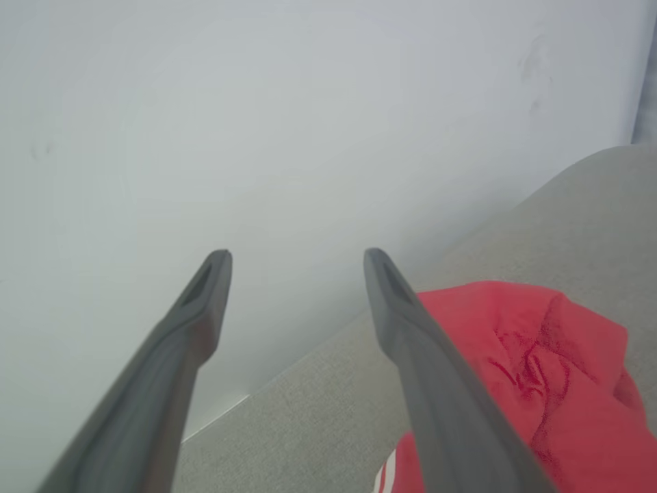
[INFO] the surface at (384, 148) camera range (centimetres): 47.2
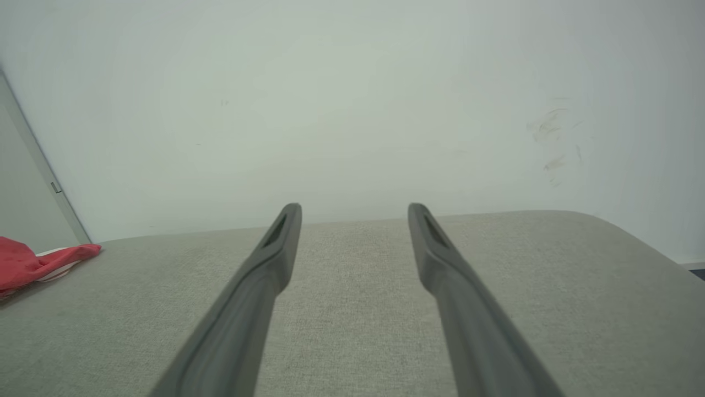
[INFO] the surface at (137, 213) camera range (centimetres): 80.4
